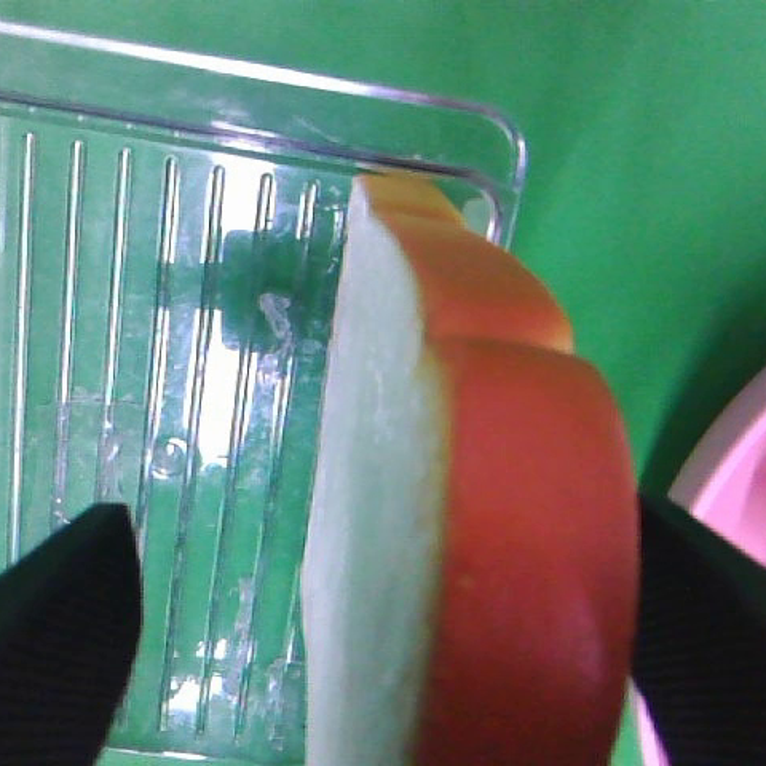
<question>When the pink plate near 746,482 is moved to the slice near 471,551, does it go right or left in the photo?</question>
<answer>left</answer>
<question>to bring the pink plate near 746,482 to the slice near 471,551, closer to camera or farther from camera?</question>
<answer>closer</answer>
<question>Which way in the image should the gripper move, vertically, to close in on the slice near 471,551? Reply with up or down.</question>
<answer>up</answer>
